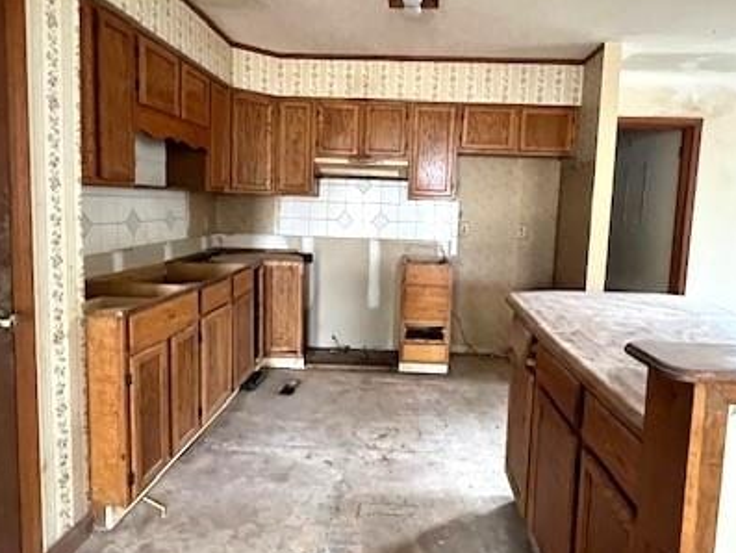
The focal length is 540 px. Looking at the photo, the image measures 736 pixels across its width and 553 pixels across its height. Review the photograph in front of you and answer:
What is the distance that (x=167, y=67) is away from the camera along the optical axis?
9.34ft

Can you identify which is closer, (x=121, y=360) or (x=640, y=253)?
(x=121, y=360)

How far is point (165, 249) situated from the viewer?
3.65 m

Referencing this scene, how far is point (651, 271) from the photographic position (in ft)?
16.4

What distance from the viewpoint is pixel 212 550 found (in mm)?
2136

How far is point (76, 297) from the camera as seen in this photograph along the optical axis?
2.04 m

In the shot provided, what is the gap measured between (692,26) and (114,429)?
12.3ft

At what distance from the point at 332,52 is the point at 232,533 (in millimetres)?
3280

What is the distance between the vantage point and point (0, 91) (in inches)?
64.8

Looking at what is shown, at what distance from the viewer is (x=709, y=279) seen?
4496 millimetres

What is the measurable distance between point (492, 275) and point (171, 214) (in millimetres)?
2633

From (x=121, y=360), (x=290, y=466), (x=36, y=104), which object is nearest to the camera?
(x=36, y=104)

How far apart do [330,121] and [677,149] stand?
3.02 meters

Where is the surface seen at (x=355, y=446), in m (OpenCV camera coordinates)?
(-0.06, 0.91, 2.99)

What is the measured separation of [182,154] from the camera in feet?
11.7

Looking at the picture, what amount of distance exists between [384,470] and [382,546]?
59 cm

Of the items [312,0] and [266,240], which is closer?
[312,0]

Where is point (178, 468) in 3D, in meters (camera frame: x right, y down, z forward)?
(-0.92, 0.93, 2.74)

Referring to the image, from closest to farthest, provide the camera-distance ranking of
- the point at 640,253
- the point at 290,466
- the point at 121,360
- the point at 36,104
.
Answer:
the point at 36,104 < the point at 121,360 < the point at 290,466 < the point at 640,253

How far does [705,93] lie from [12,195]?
482cm

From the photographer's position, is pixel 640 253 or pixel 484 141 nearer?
pixel 484 141

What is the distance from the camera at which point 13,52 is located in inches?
65.9

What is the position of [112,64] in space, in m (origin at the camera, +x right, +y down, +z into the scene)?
(-1.08, -0.91, 2.31)
